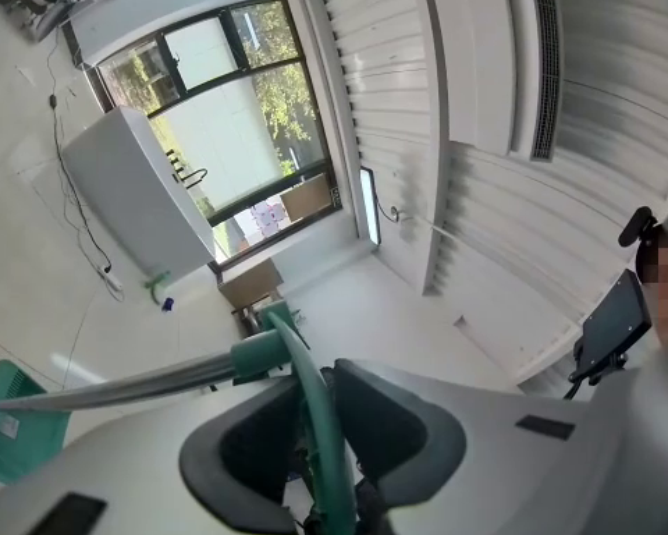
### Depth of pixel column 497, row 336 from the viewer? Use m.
3.799

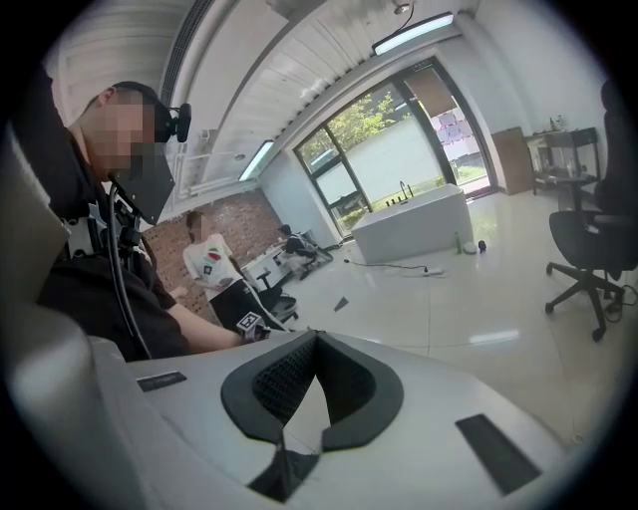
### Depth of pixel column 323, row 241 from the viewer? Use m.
6.168

